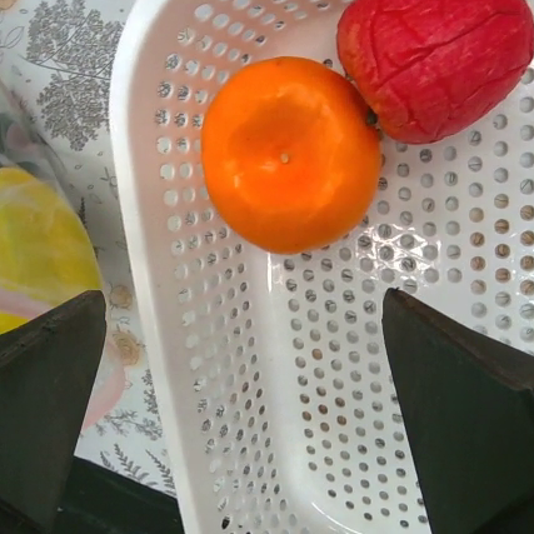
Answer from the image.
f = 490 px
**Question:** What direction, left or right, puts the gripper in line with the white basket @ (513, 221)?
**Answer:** Hmm, right.

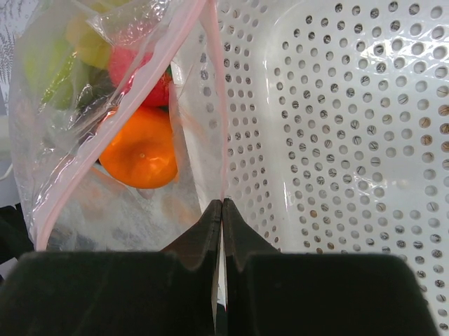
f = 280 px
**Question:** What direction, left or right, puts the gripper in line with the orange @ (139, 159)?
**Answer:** Hmm, left.

